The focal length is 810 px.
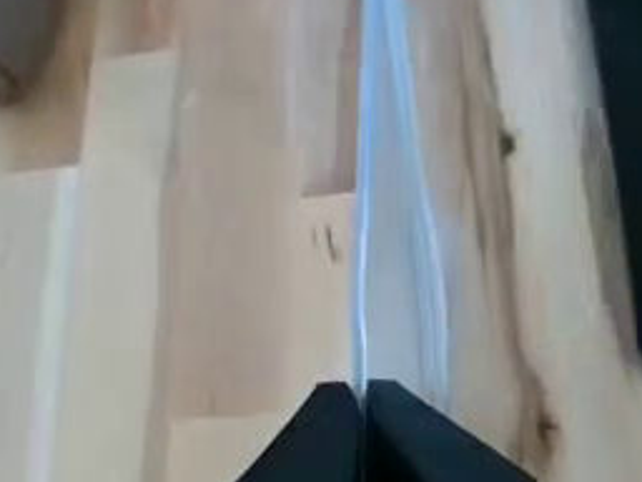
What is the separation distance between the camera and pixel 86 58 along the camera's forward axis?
1.175ft

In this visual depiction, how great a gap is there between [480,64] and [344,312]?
11.4 centimetres

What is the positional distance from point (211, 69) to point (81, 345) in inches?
5.06

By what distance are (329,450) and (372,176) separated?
0.773ft

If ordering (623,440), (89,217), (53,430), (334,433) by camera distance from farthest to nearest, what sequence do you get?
(89,217), (53,430), (623,440), (334,433)

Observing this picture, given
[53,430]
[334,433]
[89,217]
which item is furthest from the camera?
[89,217]

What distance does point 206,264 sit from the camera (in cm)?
30.4

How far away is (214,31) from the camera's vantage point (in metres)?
0.353

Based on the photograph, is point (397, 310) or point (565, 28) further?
point (565, 28)

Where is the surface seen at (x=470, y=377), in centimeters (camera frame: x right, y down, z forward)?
(4.9, 4.6, 27.1)

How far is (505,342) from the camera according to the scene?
0.274 m

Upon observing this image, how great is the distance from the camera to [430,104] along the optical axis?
12.61 inches

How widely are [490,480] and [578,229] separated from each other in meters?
0.228

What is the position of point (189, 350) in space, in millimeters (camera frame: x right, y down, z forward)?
(-48, 40, 290)

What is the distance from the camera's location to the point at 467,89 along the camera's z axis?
32.1cm

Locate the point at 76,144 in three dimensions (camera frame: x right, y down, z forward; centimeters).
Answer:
(-10.4, -4.1, 33.8)

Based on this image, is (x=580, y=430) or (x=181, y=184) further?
(x=181, y=184)

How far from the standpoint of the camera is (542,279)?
0.282 metres

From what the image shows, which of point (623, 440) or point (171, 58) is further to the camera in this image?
point (171, 58)

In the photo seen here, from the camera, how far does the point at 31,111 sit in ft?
1.149

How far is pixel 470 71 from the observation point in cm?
32.4

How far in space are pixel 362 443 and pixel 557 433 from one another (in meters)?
0.190

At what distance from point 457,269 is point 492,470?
0.215 metres
